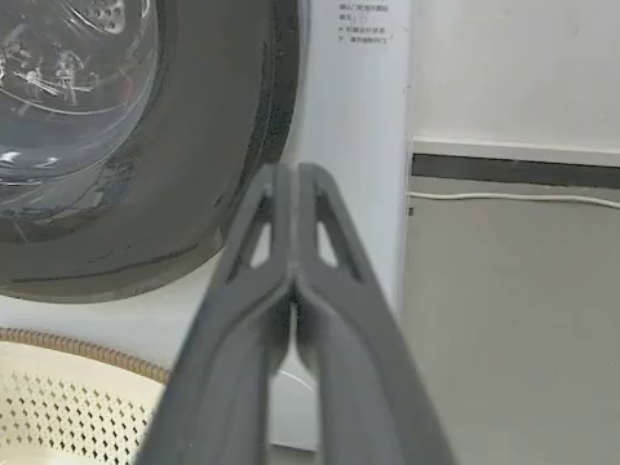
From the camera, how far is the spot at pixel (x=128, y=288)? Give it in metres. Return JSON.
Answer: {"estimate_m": 0.491}
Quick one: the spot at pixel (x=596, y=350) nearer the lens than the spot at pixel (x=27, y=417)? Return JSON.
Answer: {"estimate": false}
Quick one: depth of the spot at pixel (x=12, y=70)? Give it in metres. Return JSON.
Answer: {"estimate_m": 0.491}
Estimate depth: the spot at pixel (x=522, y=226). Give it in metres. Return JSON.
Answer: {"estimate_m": 0.952}
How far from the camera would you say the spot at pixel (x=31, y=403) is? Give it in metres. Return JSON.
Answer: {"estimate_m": 0.643}
